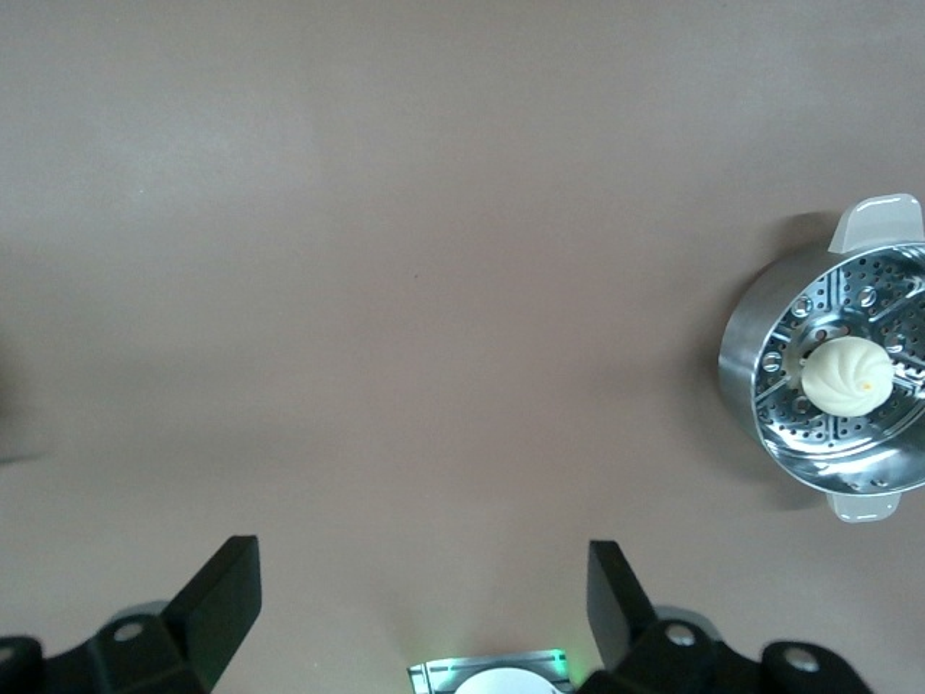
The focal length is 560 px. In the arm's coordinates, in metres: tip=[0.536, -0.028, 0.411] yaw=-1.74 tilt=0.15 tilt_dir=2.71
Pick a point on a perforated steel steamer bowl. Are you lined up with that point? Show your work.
Perforated steel steamer bowl: at (750, 362)
Spot straight below the gripper: (466, 303)
Gap right in the picture ≈ 0.256 m
Gap up in the picture ≈ -0.043 m
Picture right, in the arm's axes = (cos(yaw), sin(yaw)) = (cos(-1.74), sin(-1.74)) = (-0.168, -0.986)
Picture up, in the arm's axes = (-sin(yaw), cos(yaw)) = (0.986, -0.168)
Move = gap right × picture right + gap up × picture up = 0.256 × (-0.168, -0.986) + (-0.043) × (0.986, -0.168) = (-0.085, -0.245) m
New position = tip + move = (0.536, -0.028) + (-0.085, -0.245) = (0.451, -0.273) m
Length of the move = √((-0.085)² + (-0.245)²) = 0.259 m
Lined up (within 0.02 m)? 0.259 ≥ 0.02, so no
